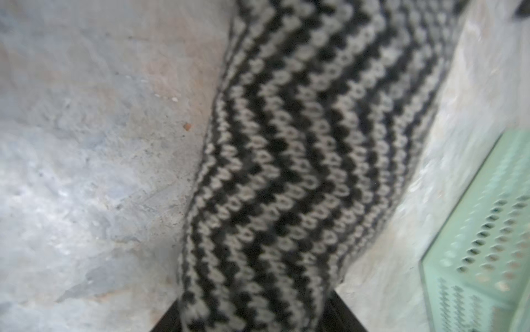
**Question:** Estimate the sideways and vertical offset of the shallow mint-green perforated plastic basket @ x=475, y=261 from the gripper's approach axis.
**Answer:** right: 0.258 m, then down: 0.102 m

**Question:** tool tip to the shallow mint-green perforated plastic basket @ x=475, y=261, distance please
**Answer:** approx 0.293 m

